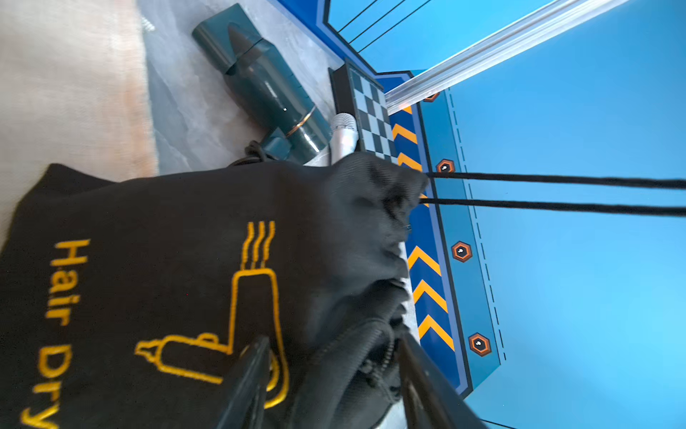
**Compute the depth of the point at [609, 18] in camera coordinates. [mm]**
445 mm.

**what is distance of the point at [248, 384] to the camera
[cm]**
6.7 cm.

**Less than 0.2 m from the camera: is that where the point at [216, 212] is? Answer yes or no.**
Yes.

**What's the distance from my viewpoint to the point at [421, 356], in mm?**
74 mm.

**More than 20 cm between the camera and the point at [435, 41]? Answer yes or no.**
Yes.

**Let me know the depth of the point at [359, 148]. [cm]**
41.6 cm.

